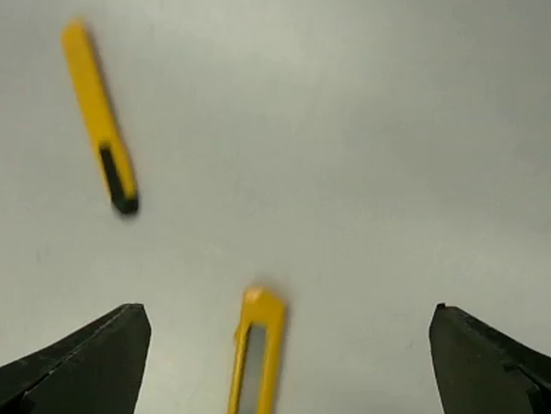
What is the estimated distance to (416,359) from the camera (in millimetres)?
274

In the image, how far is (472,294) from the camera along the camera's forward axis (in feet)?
0.88

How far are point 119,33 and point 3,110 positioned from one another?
7.6cm

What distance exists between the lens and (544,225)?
0.859 ft

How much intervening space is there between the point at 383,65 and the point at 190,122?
100 mm

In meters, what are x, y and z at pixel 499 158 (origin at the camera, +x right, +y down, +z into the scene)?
(0.107, -0.023, 0.264)

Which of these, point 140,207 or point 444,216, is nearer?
point 444,216

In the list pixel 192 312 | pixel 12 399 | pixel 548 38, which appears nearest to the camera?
pixel 12 399

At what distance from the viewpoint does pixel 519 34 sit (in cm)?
26.0

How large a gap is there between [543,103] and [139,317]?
0.697 feet

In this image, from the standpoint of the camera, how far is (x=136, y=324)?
0.456 feet

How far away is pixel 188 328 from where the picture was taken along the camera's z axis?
0.29 metres

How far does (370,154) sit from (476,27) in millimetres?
76

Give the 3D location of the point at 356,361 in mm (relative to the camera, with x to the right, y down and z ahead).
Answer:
(41, 78, 278)

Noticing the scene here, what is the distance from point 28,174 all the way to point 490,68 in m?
0.24

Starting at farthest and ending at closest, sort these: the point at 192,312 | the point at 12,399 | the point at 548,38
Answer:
the point at 192,312 → the point at 548,38 → the point at 12,399

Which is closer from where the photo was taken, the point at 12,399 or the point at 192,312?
the point at 12,399

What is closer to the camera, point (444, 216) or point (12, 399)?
point (12, 399)

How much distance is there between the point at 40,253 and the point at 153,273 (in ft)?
0.21

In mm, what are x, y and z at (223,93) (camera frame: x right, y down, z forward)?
(-26, -56, 283)

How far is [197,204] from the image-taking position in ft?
0.94

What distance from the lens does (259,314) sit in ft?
0.91

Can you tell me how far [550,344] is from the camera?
0.26m
